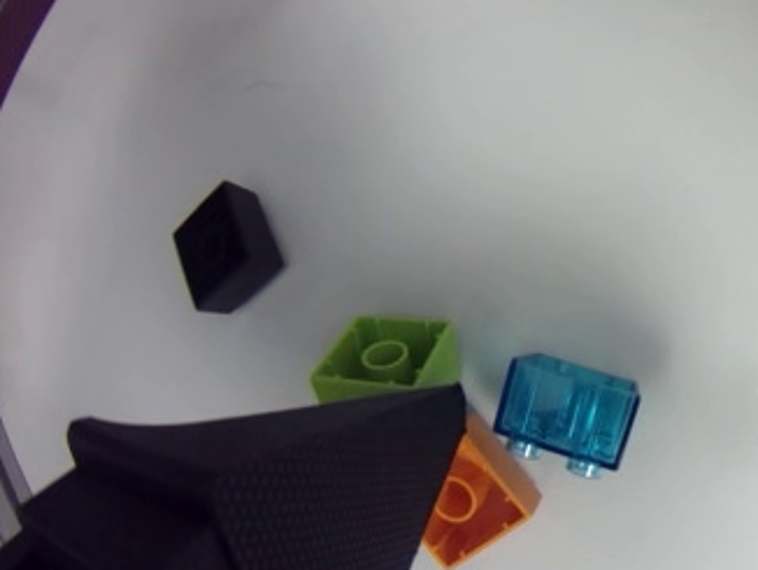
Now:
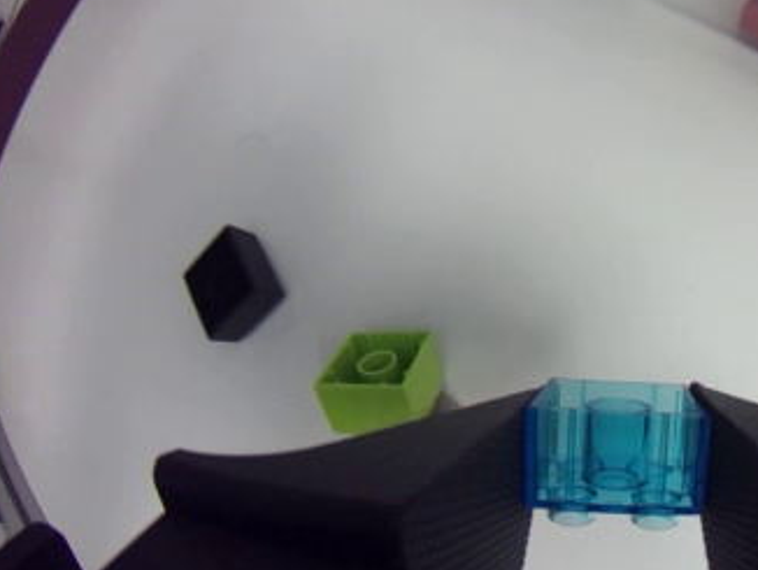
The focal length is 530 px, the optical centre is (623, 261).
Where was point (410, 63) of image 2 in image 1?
[447, 16]
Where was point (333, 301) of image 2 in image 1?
[340, 277]
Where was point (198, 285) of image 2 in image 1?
[188, 246]
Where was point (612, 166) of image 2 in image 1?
[672, 149]
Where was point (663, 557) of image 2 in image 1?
out of view
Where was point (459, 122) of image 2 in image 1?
[498, 84]
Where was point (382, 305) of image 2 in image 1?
[394, 287]
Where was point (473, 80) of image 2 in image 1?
[517, 39]
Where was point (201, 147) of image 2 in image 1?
[207, 95]
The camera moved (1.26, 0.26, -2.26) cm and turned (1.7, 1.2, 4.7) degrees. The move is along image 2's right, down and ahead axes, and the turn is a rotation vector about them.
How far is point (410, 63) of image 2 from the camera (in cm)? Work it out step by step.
Same point in image 1: (447, 16)
Lens distortion: too large to triangulate
Depth by eye ≈ 19.2 cm
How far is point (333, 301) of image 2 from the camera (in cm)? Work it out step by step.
Same point in image 1: (340, 277)
Lens distortion: too large to triangulate
Depth by eye ≈ 17.5 cm
